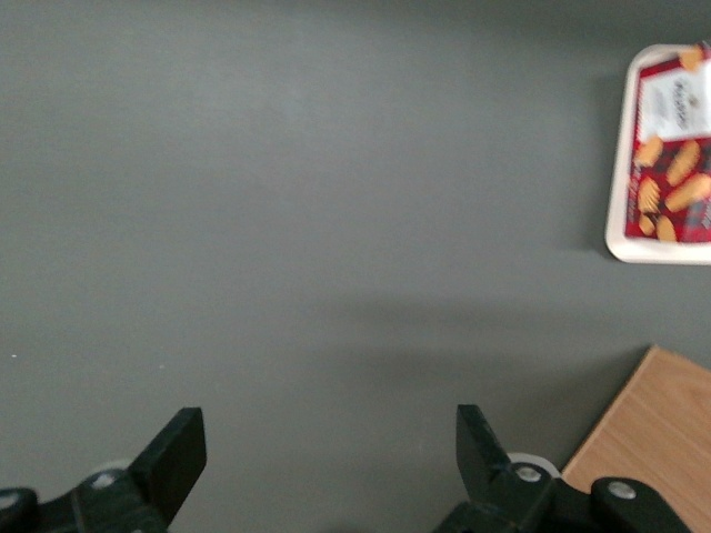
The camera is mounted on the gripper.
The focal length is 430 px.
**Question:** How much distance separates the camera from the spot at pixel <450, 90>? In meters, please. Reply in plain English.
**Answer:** In this image, the depth of the spot at pixel <450, 90> is roughly 0.537 m.

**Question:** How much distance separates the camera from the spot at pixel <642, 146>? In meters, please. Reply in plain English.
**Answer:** In this image, the depth of the spot at pixel <642, 146> is roughly 0.541 m.

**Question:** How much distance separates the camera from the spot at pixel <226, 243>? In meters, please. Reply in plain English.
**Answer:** In this image, the depth of the spot at pixel <226, 243> is roughly 0.570 m.

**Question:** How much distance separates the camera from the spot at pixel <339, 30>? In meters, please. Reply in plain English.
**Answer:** In this image, the depth of the spot at pixel <339, 30> is roughly 0.520 m.

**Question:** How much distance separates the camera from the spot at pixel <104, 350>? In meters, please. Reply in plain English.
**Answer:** In this image, the depth of the spot at pixel <104, 350> is roughly 0.597 m.

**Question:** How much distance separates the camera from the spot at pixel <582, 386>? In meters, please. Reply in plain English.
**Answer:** In this image, the depth of the spot at pixel <582, 386> is roughly 0.624 m.

